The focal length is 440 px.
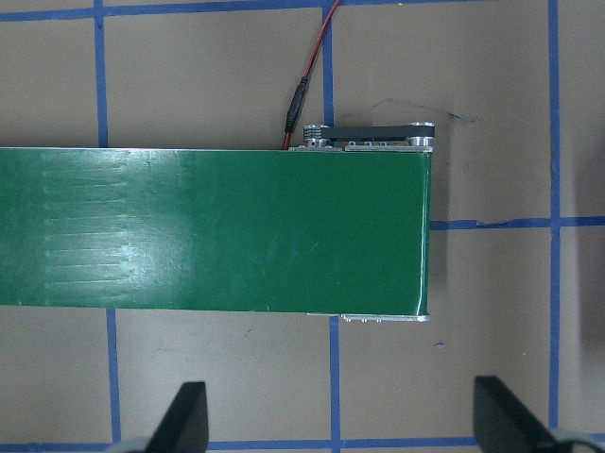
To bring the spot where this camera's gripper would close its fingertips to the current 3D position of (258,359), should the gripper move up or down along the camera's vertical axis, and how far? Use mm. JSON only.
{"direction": "down", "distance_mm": 90}

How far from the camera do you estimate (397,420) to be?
48.4cm

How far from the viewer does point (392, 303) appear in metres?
0.406

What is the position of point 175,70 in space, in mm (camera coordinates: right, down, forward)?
(-142, -164, 466)

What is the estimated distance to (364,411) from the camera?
1.587 ft

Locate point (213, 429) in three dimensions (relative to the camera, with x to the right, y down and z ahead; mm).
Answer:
(-106, 231, 488)

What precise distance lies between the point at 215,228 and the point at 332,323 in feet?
0.555

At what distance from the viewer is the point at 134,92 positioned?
468 mm

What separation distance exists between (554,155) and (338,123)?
0.233 meters

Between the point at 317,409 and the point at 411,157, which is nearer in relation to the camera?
the point at 411,157

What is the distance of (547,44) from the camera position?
458mm

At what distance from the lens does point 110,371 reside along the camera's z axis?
0.485 m

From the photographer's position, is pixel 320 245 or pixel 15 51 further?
pixel 15 51

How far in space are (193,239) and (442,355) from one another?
0.969ft

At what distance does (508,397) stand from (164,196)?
34.9 cm

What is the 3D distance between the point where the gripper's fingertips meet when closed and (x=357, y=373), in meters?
0.341

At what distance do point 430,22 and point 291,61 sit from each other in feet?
0.498

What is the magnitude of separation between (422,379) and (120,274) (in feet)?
1.099

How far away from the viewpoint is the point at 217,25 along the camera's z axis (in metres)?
0.463

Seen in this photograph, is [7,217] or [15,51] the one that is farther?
[15,51]

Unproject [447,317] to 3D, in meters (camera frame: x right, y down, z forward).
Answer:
(0.152, 0.103, 0.478)

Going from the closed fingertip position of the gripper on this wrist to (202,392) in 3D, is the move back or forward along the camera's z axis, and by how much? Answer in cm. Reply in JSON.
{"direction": "back", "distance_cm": 1.9}

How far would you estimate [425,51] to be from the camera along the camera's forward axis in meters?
0.461

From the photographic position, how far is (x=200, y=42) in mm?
464

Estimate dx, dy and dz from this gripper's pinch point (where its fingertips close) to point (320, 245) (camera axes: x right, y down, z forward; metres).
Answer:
(0.001, -0.039, 0.247)
